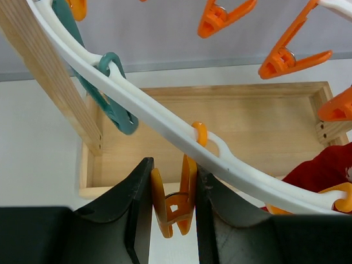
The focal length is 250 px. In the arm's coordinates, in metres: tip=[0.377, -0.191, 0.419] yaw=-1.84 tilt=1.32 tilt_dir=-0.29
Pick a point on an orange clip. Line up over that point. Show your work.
Orange clip: at (177, 199)
Going straight down, the gripper lands at: (172, 164)
Offset right in the picture ≈ 0.002 m
Offset up in the picture ≈ -0.023 m
Picture right, in the arm's axes = (cos(yaw), sin(yaw)) = (cos(-1.84), sin(-1.84)) = (-0.266, -0.964)
Picture up, in the arm's axes = (-sin(yaw), cos(yaw)) = (0.964, -0.266)
Move = offset right · picture right + offset up · picture up = 0.002 · (-0.266, -0.964) + (-0.023) · (0.964, -0.266) = (-0.023, 0.004) m
Goal = tip + move = (0.377, -0.191) + (-0.023, 0.004) = (0.354, -0.187) m
Length of the move = √((-0.023)² + 0.004²) = 0.023 m
Lined up before moving (within 0.02 m)? 0.023 ≥ 0.02, so no
